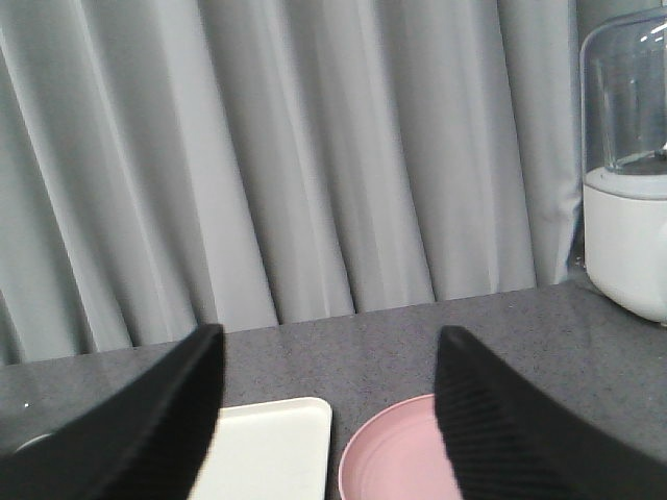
How far must the end effector travel sideways and vertically to aim directly at the plate @ [394, 458]? Measure in m. Answer: 0.061 m to the right, 0.300 m down.
How much further along its pointing direction must the tool tip go to reach the level of the plate @ [394, 458]? Measure in m. Answer: 0.278 m.
